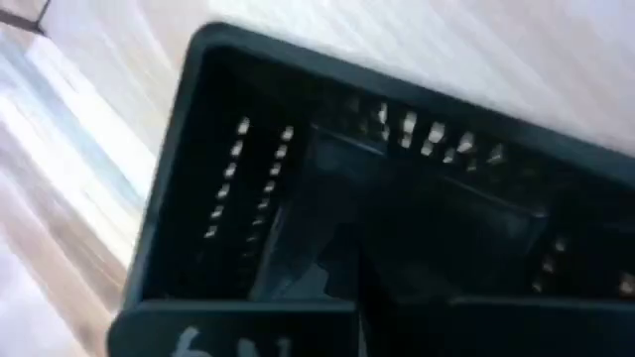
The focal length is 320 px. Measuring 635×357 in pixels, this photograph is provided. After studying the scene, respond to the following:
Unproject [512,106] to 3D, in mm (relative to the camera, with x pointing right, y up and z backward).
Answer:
(68, 26, -113)

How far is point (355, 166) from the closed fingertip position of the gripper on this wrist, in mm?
58

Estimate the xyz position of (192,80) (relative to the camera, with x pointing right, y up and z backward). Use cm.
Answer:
(-4.3, 3.3, -10.5)

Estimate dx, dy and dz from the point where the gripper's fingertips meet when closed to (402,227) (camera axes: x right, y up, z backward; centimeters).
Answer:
(2.8, -0.5, -4.5)

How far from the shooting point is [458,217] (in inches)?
5.78

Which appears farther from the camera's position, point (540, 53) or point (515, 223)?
point (515, 223)

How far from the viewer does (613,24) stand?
102 mm

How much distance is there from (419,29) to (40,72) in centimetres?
27.4

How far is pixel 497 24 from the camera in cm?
11.2

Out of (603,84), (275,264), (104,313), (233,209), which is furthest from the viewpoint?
(104,313)

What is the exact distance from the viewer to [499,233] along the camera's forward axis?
0.143 m

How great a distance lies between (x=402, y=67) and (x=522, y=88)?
4.3 cm

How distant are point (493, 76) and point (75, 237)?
0.293 m

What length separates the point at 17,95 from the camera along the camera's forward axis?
244 mm

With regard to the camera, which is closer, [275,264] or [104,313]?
[275,264]

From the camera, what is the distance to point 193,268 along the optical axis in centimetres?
13.1

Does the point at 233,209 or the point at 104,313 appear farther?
the point at 104,313

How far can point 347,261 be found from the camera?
74mm

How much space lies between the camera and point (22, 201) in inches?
9.99

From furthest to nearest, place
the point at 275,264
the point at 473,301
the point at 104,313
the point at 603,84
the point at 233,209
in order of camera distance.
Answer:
the point at 104,313 > the point at 275,264 > the point at 233,209 > the point at 603,84 > the point at 473,301

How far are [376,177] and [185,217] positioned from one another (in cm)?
8.8

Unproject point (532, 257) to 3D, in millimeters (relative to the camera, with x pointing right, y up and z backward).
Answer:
(92, -34, -138)

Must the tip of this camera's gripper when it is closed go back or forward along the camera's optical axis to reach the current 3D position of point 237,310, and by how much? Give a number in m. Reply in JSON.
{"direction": "back", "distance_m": 0.076}

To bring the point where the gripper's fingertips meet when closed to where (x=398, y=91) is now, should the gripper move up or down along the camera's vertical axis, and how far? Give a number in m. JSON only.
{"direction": "up", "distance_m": 0.044}

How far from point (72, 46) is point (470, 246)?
23.2 centimetres

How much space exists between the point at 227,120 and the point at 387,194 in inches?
3.23

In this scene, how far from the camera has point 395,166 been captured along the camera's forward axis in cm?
15.3
